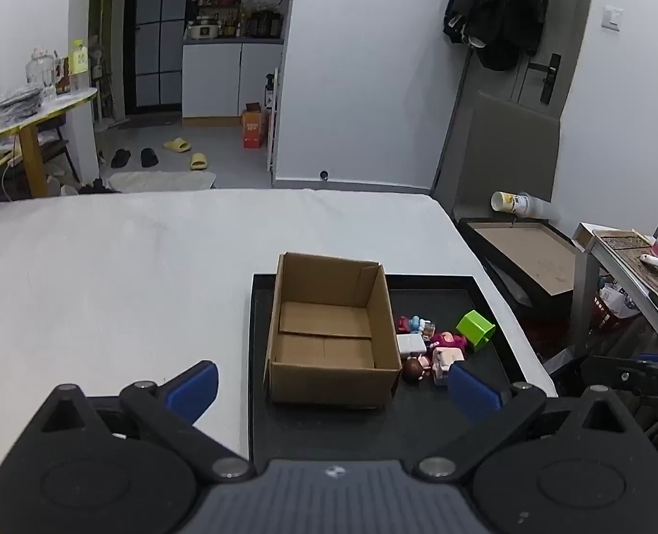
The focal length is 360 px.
Give the depth of the point at (609, 328) relative to the camera. Give it in m.
=> Around 0.59 m.
What is the distance between the camera and the point at (424, 65)? Give it in m.
=> Around 1.50 m.
Guess how far the point at (436, 404) is from the lens. Give it in m.
=> Around 0.45 m.
hey which is further back, the point at (498, 137) or the point at (246, 134)
=> The point at (246, 134).
